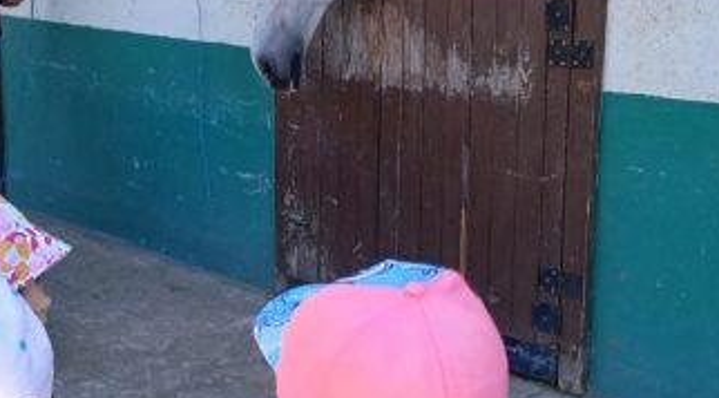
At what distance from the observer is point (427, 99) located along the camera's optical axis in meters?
4.43

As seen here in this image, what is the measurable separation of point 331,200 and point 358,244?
0.68 ft

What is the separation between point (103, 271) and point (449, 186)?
6.08 ft

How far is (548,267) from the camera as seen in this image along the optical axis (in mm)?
4135

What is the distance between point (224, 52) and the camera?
208 inches

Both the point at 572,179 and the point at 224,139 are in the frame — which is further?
the point at 224,139

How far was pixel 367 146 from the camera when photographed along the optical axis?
4697 mm

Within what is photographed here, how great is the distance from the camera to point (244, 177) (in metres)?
5.30

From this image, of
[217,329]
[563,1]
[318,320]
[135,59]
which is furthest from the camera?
[135,59]

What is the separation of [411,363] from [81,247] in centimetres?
464

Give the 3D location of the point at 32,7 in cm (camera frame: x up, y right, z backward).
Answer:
(92, -158, -630)

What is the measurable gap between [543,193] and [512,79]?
0.37 m

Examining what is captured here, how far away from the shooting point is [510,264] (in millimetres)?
4245

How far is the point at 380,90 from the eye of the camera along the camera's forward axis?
15.1 ft

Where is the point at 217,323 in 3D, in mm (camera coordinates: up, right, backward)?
(-467, -535, -4930)

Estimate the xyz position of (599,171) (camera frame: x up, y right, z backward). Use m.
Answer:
(0.08, 0.72, -3.96)

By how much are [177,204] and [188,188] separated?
117 millimetres

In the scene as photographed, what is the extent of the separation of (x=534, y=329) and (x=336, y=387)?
2.78 m

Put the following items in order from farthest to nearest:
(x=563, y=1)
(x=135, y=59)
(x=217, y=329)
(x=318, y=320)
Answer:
(x=135, y=59) → (x=217, y=329) → (x=563, y=1) → (x=318, y=320)

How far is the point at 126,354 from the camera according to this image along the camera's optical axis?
181 inches

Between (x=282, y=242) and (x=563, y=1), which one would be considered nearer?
(x=563, y=1)

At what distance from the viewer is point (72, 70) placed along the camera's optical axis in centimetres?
611

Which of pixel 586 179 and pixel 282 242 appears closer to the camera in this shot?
pixel 586 179
